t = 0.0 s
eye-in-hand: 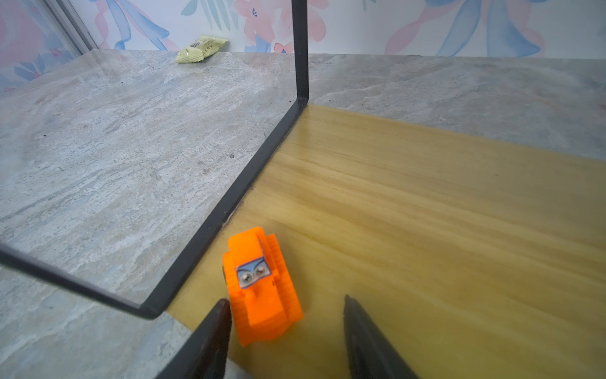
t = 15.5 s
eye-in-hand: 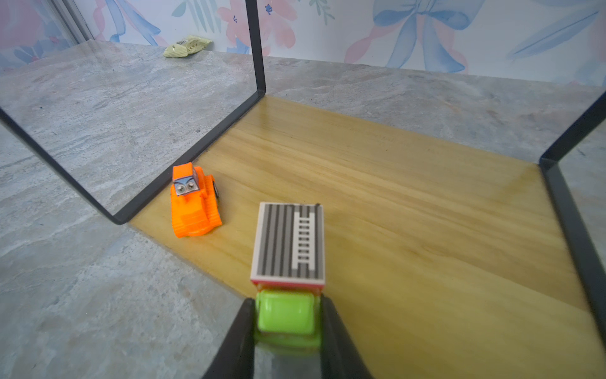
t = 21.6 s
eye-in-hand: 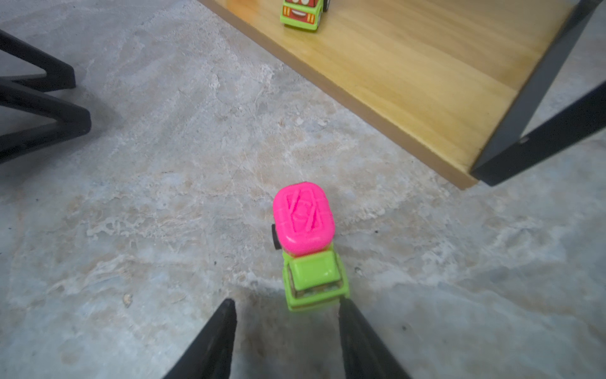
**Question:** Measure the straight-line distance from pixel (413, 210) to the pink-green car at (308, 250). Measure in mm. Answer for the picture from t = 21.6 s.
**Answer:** about 77 mm

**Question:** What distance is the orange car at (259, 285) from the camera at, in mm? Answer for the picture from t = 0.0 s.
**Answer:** about 90 mm

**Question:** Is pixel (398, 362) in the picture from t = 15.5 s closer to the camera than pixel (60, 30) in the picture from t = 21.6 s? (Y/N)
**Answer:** Y

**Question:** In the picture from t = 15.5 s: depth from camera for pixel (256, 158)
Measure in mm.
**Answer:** about 193 mm

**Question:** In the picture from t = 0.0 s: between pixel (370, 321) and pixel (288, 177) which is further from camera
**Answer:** pixel (288, 177)

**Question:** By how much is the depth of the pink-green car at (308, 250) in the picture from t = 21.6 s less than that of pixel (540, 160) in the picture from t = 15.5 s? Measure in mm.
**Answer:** 115 mm

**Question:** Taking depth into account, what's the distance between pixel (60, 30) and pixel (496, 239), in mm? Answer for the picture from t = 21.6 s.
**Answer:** about 372 mm

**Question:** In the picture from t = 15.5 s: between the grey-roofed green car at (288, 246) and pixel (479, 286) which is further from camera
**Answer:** pixel (479, 286)

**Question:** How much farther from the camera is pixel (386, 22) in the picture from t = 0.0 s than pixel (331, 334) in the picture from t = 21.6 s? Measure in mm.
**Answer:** 199 mm

